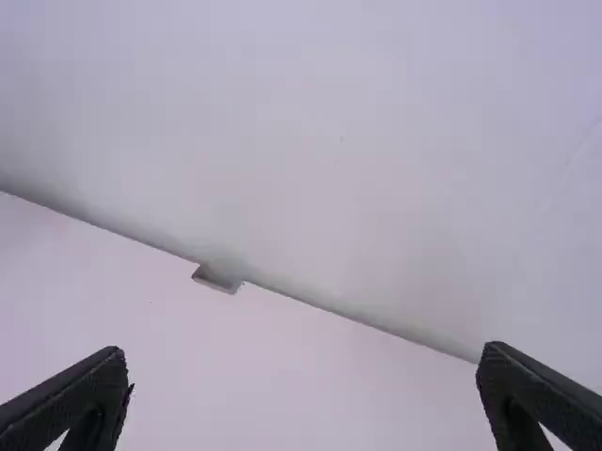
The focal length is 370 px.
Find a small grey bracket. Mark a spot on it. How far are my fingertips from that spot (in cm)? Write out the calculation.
Where the fingertips would meet: at (304, 365), depth ≈ 9.5 cm
Small grey bracket: at (203, 276), depth ≈ 51.4 cm
Ahead = object depth − fingertip depth = 51.4 − 9.5 = 41.9 cm
Right of the fingertips ≈ -13.8 cm
Down from the fingertips ≈ 3.0 cm
Distance = √(ahead² + right² + down²) = √(41.9² + (-13.8)² + 3.0²) = 44.2 cm
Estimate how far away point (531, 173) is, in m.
0.345
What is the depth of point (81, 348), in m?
0.394
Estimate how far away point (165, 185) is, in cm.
49.7
